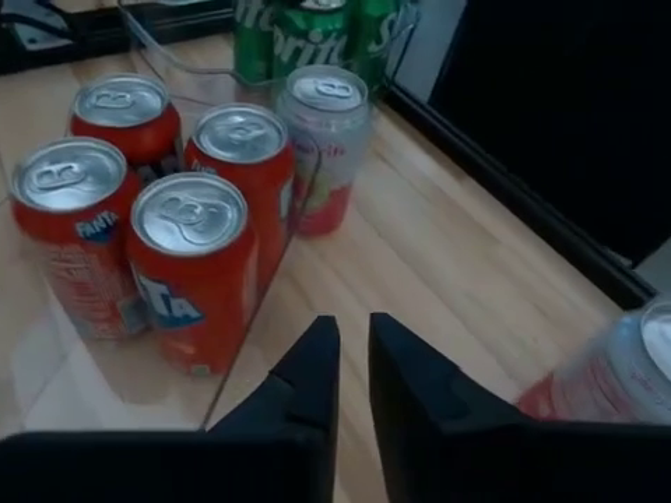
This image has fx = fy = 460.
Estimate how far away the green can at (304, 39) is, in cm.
41.0
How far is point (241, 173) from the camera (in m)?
0.24
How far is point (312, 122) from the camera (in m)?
0.29
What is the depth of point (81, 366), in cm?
29.4
